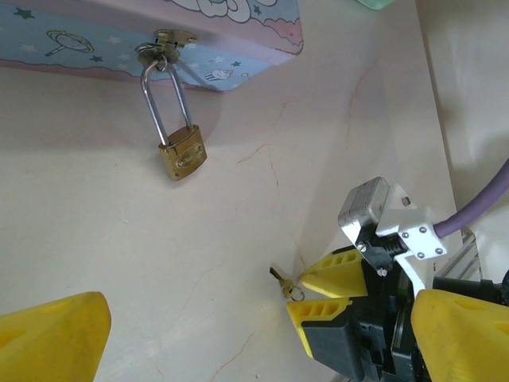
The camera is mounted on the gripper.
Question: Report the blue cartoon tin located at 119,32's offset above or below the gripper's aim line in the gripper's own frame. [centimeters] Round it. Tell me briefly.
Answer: Shift 7 cm up.

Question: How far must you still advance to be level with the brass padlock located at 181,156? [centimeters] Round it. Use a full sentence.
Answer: Looking down the gripper's axis, the fingertips are behind the brass padlock located at 181,156 by 12 cm.

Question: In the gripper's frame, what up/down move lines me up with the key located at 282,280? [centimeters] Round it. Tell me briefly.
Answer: Shift 11 cm down.

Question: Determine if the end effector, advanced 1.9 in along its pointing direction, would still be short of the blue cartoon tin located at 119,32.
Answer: yes

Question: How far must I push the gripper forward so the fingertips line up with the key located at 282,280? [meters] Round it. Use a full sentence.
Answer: The gripper's remaining advance to be level with the key located at 282,280 is 0.13 m.

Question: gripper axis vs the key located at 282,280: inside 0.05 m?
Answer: no

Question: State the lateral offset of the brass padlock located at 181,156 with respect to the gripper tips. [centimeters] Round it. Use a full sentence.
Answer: The horizontal offset in the image from the tool tip to the brass padlock located at 181,156 is 5 cm to the left.

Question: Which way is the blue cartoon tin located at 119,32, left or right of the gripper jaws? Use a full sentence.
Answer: The blue cartoon tin located at 119,32 lies to the gripper's left.

